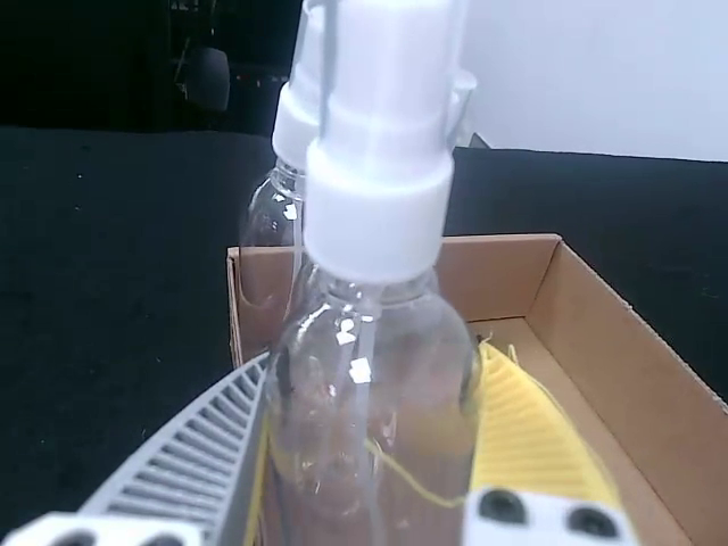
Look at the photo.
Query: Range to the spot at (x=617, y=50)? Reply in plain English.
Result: I'd estimate 96.4cm.
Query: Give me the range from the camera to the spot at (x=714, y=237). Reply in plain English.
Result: That's 40.2cm.
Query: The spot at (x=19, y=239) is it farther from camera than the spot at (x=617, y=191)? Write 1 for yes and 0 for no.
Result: 0
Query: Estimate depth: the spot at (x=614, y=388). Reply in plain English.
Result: About 23.0cm from the camera.
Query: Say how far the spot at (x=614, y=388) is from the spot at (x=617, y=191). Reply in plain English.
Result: Just about 26.4cm.
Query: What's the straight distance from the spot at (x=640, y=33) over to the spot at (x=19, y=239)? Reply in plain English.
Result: My estimate is 101.5cm.
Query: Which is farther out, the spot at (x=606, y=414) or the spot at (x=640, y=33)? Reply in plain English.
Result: It's the spot at (x=640, y=33).
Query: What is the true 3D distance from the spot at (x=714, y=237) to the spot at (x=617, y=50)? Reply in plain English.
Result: 71.0cm
